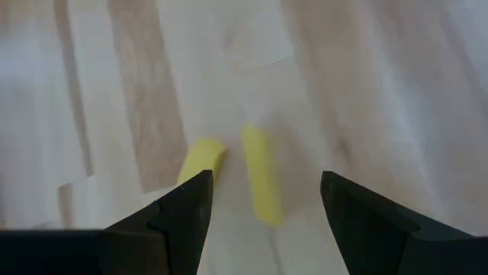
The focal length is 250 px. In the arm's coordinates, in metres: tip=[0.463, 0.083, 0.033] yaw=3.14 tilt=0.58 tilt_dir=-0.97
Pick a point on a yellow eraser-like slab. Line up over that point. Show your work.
Yellow eraser-like slab: at (258, 150)
Where the gripper would land: (285, 176)
Gap right in the picture: about -0.016 m
Gap up in the picture: about 0.016 m
Picture right, in the arm's axes = (cos(yaw), sin(yaw)) = (cos(3.14), sin(3.14)) = (-1.000, 0.002)
Picture up, in the arm's axes = (-sin(yaw), cos(yaw)) = (-0.002, -1.000)
Move = gap right * picture right + gap up * picture up = -0.016 * (-1.000, 0.002) + 0.016 * (-0.002, -1.000) = (0.016, -0.016) m
Target = tip + move = (0.463, 0.083) + (0.016, -0.016) = (0.479, 0.067) m
Length of the move = sqrt(0.016^2 + (-0.016)^2) = 0.023 m
Lined up to begin with (within 0.02 m)? 0.023 >= 0.02, so no
